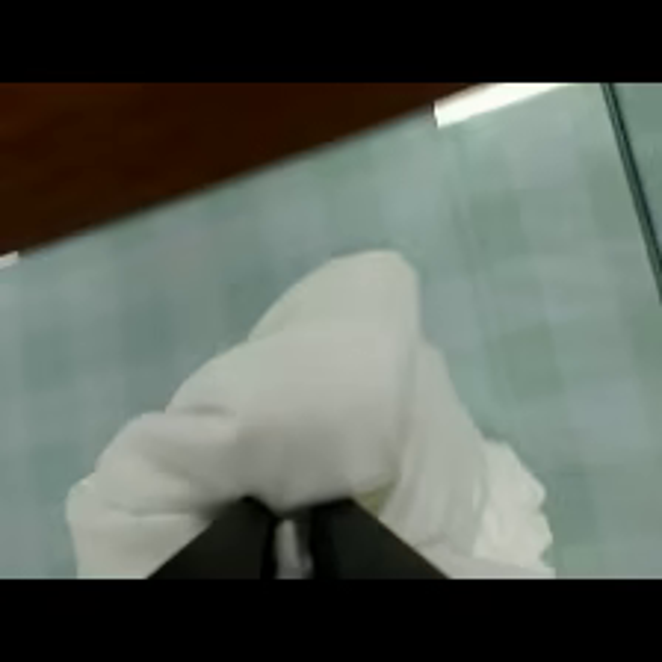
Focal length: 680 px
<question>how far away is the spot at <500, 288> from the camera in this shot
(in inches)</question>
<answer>It's 16.2 in away.</answer>
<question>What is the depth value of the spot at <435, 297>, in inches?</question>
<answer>Estimated at 16.6 in.</answer>
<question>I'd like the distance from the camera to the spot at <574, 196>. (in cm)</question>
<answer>I'd estimate 40.9 cm.</answer>
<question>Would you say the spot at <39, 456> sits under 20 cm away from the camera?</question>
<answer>no</answer>
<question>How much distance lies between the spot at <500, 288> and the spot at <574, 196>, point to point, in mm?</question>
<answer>They're about 70 mm apart.</answer>
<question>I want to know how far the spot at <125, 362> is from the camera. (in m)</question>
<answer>About 0.463 m from the camera.</answer>
